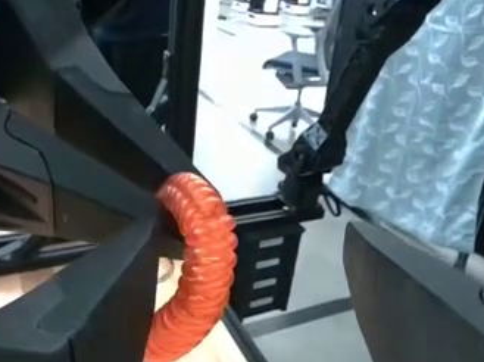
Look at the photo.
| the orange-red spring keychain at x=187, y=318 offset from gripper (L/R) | left 1.7 centimetres |
